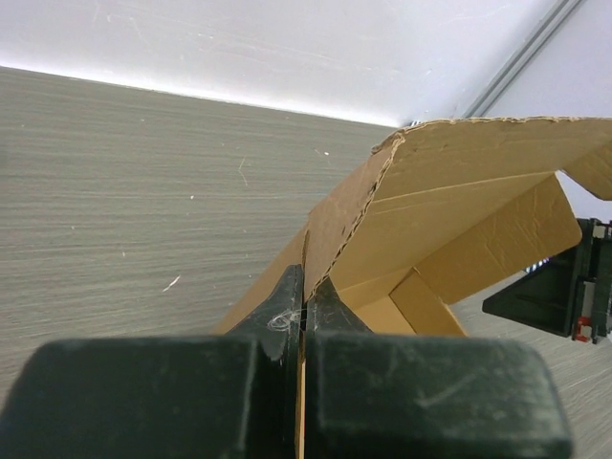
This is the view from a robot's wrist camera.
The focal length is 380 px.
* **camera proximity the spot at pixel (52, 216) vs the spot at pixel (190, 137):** the spot at pixel (52, 216)
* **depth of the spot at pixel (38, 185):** 37.7 cm
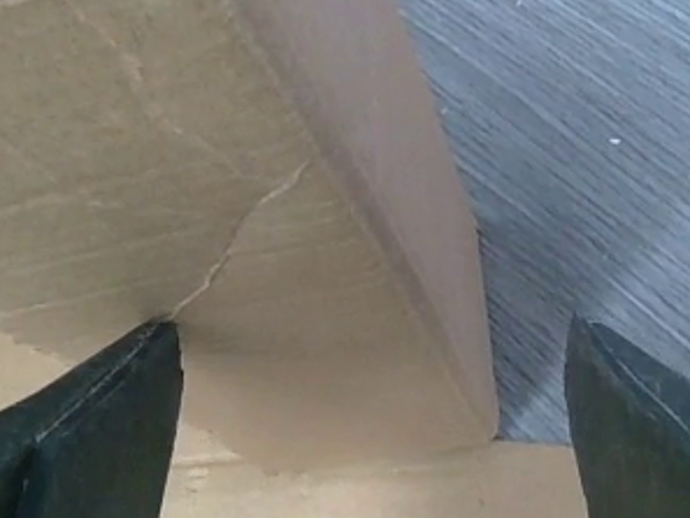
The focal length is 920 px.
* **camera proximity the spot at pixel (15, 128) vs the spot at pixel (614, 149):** the spot at pixel (15, 128)
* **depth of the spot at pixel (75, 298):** 14.0 cm
